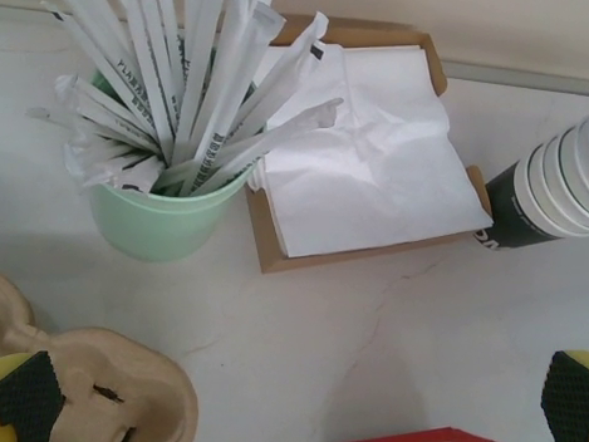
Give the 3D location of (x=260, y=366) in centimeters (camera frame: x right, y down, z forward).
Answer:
(-2.7, 11.6, 40.4)

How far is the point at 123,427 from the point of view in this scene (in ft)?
1.033

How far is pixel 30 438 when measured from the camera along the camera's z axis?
0.088 meters

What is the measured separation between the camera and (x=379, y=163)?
0.445 metres

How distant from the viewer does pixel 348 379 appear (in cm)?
42.4

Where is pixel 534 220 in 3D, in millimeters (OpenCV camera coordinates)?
(201, -1, 415)

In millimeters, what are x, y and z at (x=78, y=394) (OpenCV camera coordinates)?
(-134, 107, 309)

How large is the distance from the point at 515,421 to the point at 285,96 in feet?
1.246

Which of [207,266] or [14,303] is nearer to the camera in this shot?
[14,303]

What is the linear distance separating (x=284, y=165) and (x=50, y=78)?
0.215 m

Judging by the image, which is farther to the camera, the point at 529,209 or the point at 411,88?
the point at 411,88

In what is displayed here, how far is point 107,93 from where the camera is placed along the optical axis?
0.282 metres

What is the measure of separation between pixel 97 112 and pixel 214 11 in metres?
0.081

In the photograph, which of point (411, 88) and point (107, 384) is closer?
point (107, 384)

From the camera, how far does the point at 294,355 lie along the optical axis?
0.415 meters

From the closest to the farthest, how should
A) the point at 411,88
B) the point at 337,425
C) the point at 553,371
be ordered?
1. the point at 553,371
2. the point at 337,425
3. the point at 411,88

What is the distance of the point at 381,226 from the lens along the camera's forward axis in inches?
16.37

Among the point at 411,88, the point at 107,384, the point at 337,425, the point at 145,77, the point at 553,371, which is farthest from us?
the point at 411,88

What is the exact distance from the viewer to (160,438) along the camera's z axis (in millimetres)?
297

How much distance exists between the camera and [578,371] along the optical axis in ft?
0.277

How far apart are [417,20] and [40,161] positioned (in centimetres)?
39.2

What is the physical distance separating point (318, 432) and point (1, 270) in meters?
0.273

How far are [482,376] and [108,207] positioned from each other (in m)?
0.364
